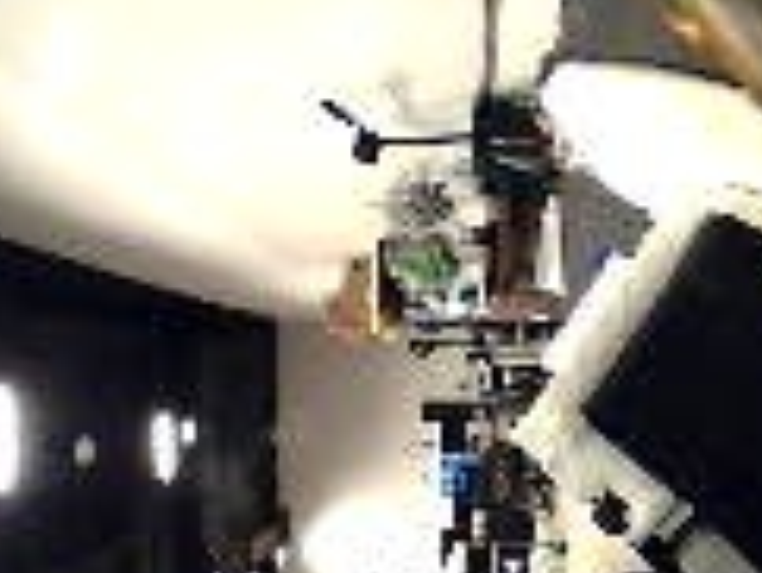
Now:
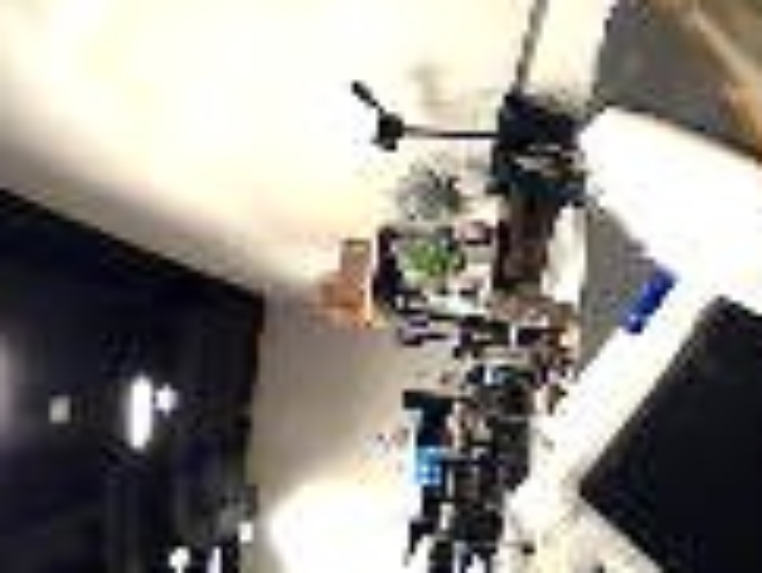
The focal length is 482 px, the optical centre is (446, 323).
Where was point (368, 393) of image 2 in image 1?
[388, 411]
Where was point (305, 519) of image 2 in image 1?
[337, 540]
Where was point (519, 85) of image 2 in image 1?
[488, 84]
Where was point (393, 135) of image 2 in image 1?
[373, 147]
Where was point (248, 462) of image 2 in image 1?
[277, 488]
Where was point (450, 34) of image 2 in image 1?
[415, 42]
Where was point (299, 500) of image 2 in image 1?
[330, 522]
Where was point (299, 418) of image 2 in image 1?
[323, 441]
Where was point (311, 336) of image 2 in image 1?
[325, 357]
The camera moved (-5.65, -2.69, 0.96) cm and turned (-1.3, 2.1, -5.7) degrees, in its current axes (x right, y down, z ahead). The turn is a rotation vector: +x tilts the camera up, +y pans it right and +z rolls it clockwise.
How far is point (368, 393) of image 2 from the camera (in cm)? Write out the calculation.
Match in image 1: (388, 411)
Lens distortion: small
Without the rotation = (388, 411) rotated by (1.3, -2.1, 5.7) degrees = (362, 393)
Shift in x = 362 - 368 = -6 px, too small to triangulate
Estimated depth ≈ 560.8 cm
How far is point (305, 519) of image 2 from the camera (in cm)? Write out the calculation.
Match in image 1: (337, 540)
Lens distortion: too large to triangulate
Estimated depth ≈ 557.5 cm
